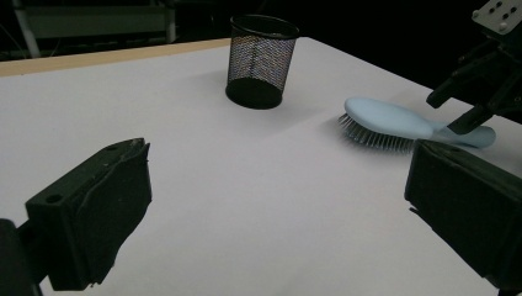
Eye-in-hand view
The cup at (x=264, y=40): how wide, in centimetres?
Maybe 7.7cm.
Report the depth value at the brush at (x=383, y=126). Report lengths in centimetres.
Looks like 30.2cm.
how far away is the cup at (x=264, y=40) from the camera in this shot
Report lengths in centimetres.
30.3cm.
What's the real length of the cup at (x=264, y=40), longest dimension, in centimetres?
It measures roughly 12.4cm.
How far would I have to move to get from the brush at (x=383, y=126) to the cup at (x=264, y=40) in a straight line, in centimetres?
roughly 16.7cm
